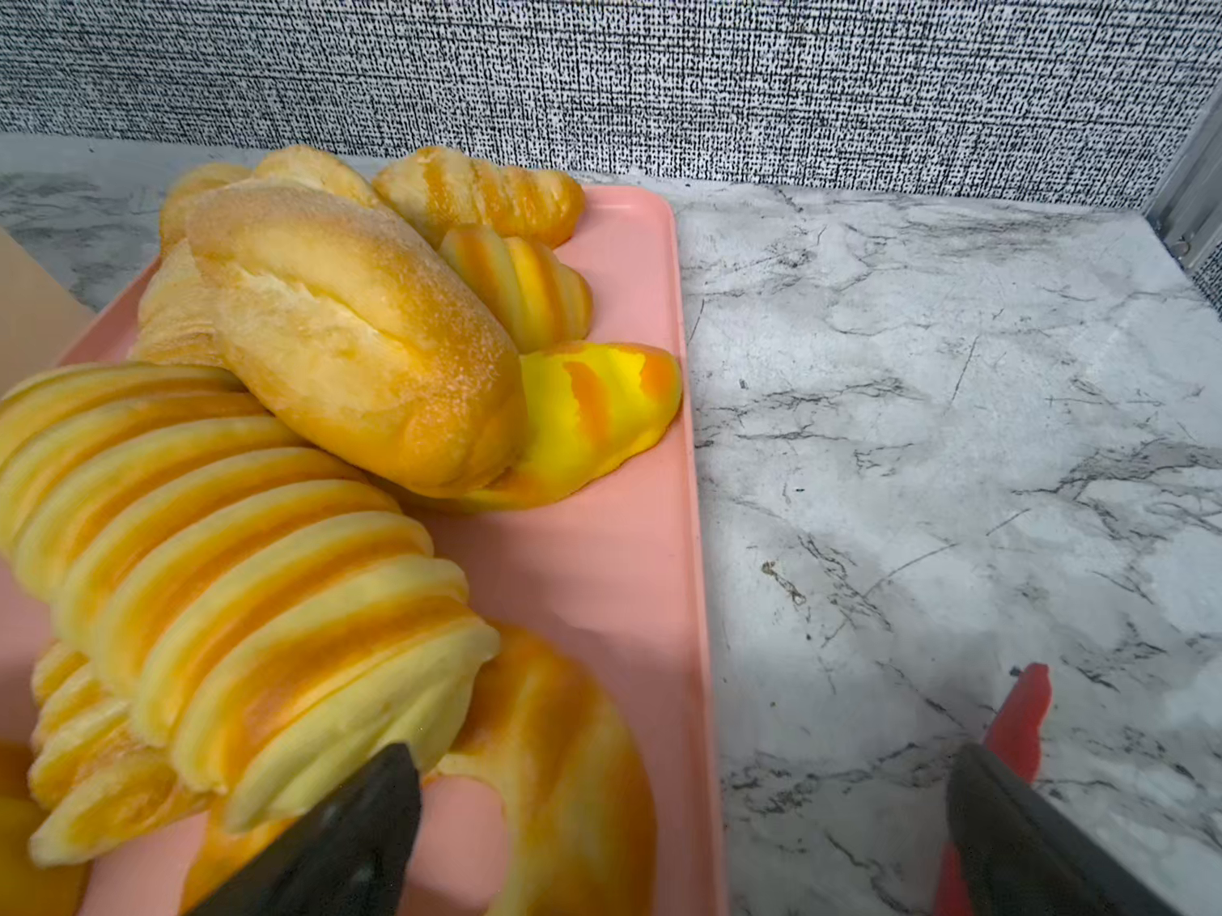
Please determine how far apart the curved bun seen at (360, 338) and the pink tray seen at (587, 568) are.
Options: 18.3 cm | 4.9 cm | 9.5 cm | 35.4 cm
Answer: 9.5 cm
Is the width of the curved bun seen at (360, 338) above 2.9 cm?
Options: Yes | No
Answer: Yes
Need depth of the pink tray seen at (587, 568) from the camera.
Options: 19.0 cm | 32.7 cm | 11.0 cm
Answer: 19.0 cm
